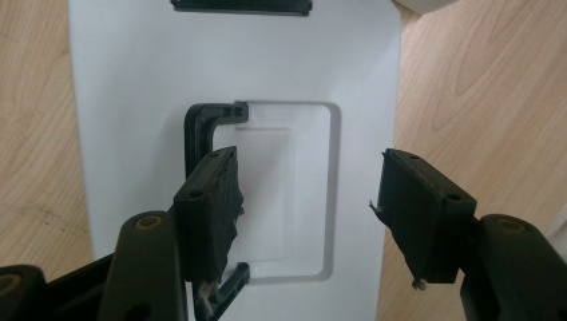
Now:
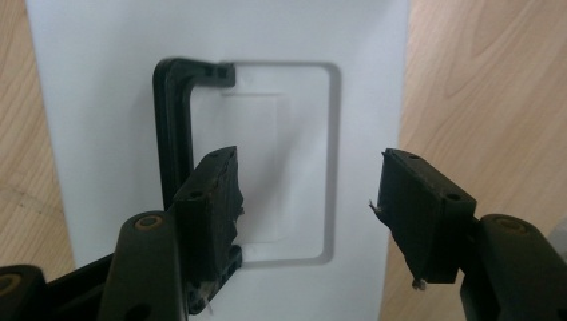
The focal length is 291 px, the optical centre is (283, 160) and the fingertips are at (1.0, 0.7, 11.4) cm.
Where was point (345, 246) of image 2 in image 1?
[343, 262]
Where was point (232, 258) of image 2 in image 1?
[240, 275]
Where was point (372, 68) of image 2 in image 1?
[367, 105]
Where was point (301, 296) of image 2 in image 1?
[302, 310]
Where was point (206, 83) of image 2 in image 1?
[226, 122]
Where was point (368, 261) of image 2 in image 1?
[364, 276]
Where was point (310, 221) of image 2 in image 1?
[312, 240]
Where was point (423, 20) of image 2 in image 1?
[412, 64]
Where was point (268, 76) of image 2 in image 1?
[277, 113]
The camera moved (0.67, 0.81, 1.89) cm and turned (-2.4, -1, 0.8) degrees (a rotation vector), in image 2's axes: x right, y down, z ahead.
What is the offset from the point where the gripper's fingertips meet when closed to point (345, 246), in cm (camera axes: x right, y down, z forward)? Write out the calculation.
In image 1: (343, 262)
Lens distortion: small
Without the rotation = (343, 262) rotated by (2.4, 1, -0.8) degrees = (349, 248)
Disparity in x = 349 - 345 = 4 px, too small to triangulate
Depth by eye ≈ 17.0 cm
Right of the camera = (x - centre x) · depth / focal length = (345 - 283) · 17.0 / 291 = 3.6 cm
Down from the camera = (y - centre y) · depth / focal length = (246 - 160) · 17.0 / 291 = 5.0 cm
Offset = (right, down, depth) - fingertips = (3.6, 5.0, 17.0) - (1.0, 0.7, 11.4) = (2.6, 4.3, 5.6) cm
Is that point where the fingertips would close? no
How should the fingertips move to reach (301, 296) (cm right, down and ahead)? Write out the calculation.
In image 1: (302, 310)
Lens distortion: small
Without the rotation = (302, 310) rotated by (2.4, 1, -0.8) degrees = (309, 295)
Disparity in x = 309 - 301 = 8 px, too small to triangulate
Depth by eye ≈ 17.6 cm
Right of the camera = (x - centre x) · depth / focal length = (301 - 283) · 17.6 / 291 = 1.1 cm
Down from the camera = (y - centre y) · depth / focal length = (296 - 160) · 17.6 / 291 = 8.2 cm
Offset = (right, down, depth) - fingertips = (1.1, 8.2, 17.6) - (1.0, 0.7, 11.4) = (0.1, 7.5, 6.2) cm
Is that point where the fingertips would close? no
